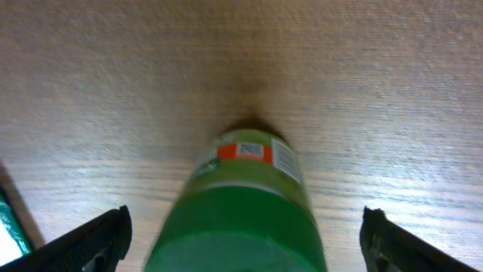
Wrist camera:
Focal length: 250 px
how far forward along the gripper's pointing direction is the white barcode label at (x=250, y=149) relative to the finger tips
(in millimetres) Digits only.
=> 30
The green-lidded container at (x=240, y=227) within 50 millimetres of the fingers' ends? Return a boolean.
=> true
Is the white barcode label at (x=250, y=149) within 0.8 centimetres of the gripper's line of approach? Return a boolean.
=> false
